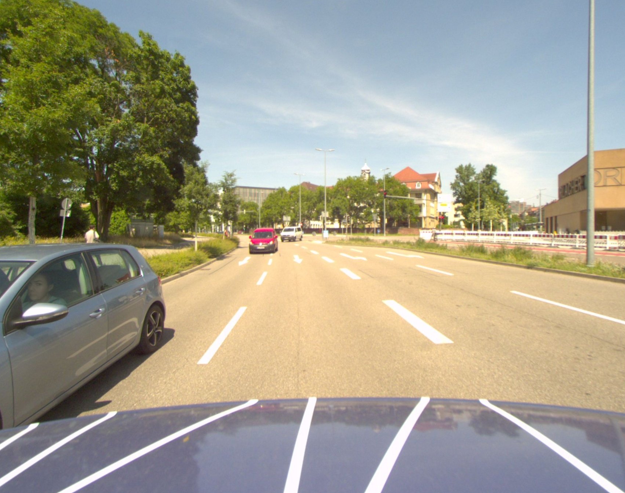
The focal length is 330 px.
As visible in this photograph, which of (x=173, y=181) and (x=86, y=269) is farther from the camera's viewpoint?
(x=173, y=181)

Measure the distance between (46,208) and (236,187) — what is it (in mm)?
17840

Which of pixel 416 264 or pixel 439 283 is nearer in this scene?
pixel 439 283

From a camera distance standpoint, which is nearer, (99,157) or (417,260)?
(417,260)

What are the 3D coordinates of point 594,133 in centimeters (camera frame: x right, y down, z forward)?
(880, -355, 1027)

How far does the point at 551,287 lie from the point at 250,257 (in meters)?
15.9

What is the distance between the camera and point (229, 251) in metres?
24.3

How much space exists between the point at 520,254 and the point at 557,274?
4068 mm

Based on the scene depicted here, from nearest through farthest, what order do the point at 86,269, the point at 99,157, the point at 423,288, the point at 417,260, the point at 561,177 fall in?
the point at 86,269
the point at 423,288
the point at 417,260
the point at 99,157
the point at 561,177

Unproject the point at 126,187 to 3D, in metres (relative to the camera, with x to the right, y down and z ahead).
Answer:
(-13.58, -4.30, 24.07)

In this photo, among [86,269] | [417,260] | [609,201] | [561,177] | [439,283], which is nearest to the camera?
[86,269]

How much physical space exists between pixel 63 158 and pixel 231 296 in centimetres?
479

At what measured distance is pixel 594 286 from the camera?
28.7 ft

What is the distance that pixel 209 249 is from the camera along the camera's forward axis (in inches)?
776

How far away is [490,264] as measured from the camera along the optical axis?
535 inches

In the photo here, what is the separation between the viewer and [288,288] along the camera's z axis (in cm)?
981

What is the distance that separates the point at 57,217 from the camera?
3249 centimetres

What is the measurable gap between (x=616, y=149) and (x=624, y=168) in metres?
1.58

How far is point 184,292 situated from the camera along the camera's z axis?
9.59 m

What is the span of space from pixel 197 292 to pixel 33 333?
7256 millimetres

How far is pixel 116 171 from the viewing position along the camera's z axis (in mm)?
22183

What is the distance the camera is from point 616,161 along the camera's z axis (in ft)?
84.9

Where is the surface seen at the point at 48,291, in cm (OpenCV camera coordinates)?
(-323, 55, 411)
